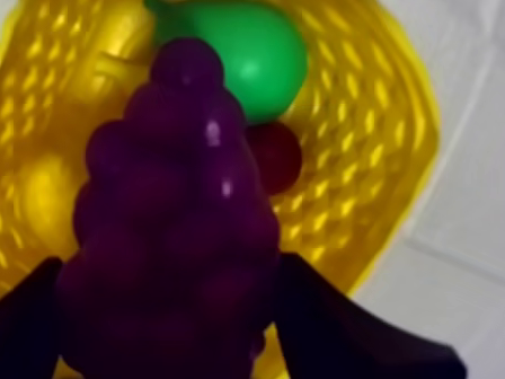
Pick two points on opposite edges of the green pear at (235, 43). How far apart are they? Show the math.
True size ≈ 6.9 cm
Edge pixels: (182, 0), (297, 93)
Size in pixels = √((297 - 182)² + (93 - 0)²) = 148 px
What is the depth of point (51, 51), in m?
0.176
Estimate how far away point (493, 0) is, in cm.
24.3
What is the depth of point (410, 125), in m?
0.179
